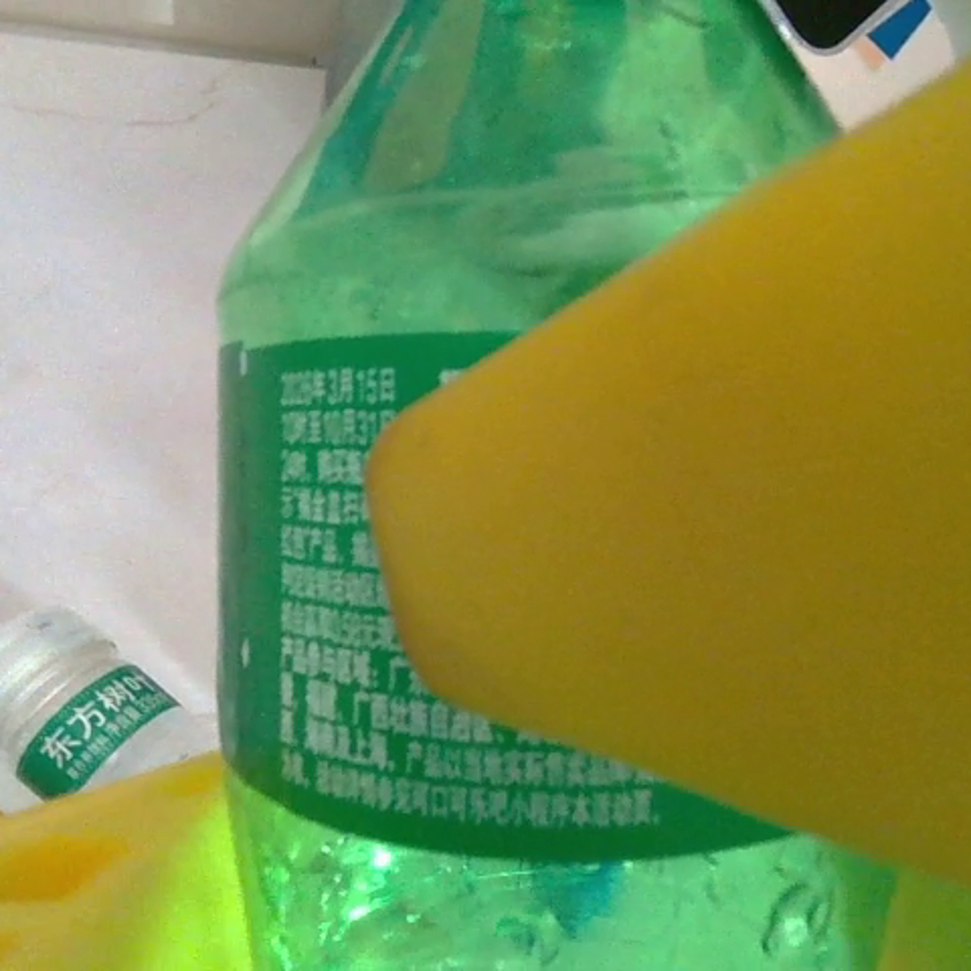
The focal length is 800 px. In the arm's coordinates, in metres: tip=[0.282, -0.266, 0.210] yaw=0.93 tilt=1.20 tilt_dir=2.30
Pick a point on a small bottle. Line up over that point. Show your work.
Small bottle: at (61, 709)
Where the gripper would land: below the image
Gap right in the image ≈ -0.071 m
Gap up in the image ≈ 0.055 m
Image right, in the arm's axes = (cos(yaw), sin(yaw)) = (cos(0.93), sin(0.93)) = (0.598, 0.802)
Image up, in the arm's axes = (-sin(yaw), cos(yaw)) = (-0.802, 0.598)
Move = gap right × image right + gap up × image up = -0.071 × (0.598, 0.802) + 0.055 × (-0.802, 0.598) = (-0.087, -0.024) m
New position = tip + move = (0.282, -0.266) + (-0.087, -0.024) = (0.195, -0.290) m
Distance to move = √((-0.087)² + (-0.024)²) = 0.090 m
Lined up already (within 0.02 m)? 0.090 ≥ 0.02, so no
